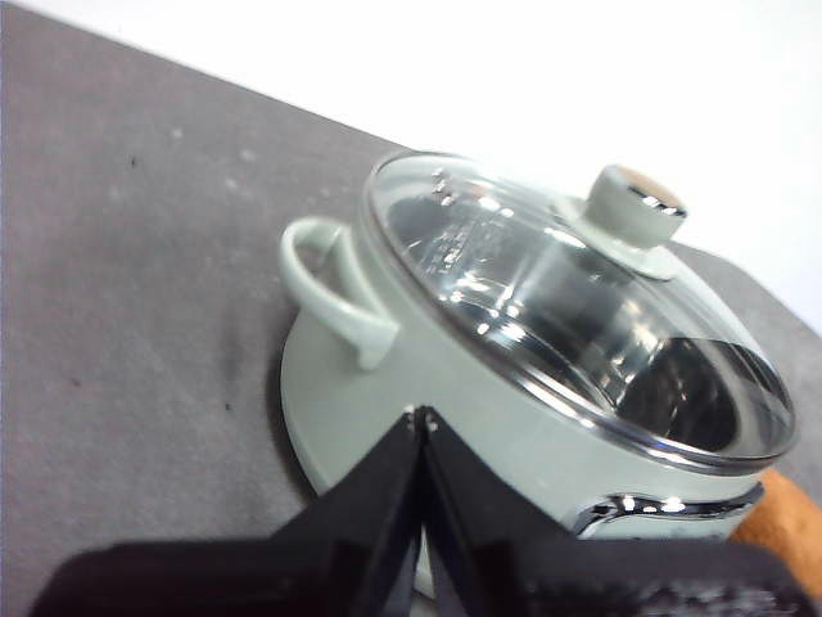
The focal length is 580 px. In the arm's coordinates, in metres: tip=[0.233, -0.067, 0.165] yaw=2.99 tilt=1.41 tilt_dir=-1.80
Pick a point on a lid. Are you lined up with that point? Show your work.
Lid: at (681, 372)
Spot straight below the gripper: below the picture
Offset right in the picture ≈ 0.192 m
Offset up in the picture ≈ 0.181 m
Picture right, in the arm's axes = (cos(yaw), sin(yaw)) = (cos(2.99), sin(2.99)) = (-0.989, 0.151)
Picture up, in the arm's axes = (-sin(yaw), cos(yaw)) = (-0.151, -0.989)
Move = offset right * picture right + offset up * picture up = 0.192 * (-0.989, 0.151) + 0.181 * (-0.151, -0.989) = (-0.217, -0.150) m
Target = tip + move = (0.233, -0.067) + (-0.217, -0.150) = (0.016, -0.217) m
Distance to move = sqrt((-0.217)^2 + (-0.150)^2) = 0.264 m
Lined up (within 0.02 m)? 0.264 >= 0.02, so no
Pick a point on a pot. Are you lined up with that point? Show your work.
Pot: at (483, 296)
Spot straight below the gripper: below the picture
Offset right in the picture ≈ 0.079 m
Offset up in the picture ≈ 0.237 m
Picture right, in the arm's axes = (cos(yaw), sin(yaw)) = (cos(2.99), sin(2.99)) = (-0.989, 0.151)
Picture up, in the arm's axes = (-sin(yaw), cos(yaw)) = (-0.151, -0.989)
Move = offset right * picture right + offset up * picture up = 0.079 * (-0.989, 0.151) + 0.237 * (-0.151, -0.989) = (-0.114, -0.222) m
Target = tip + move = (0.233, -0.067) + (-0.114, -0.222) = (0.119, -0.289) m
Distance to move = sqrt((-0.114)^2 + (-0.222)^2) = 0.250 m
Lined up (within 0.02 m)? 0.250 >= 0.02, so no
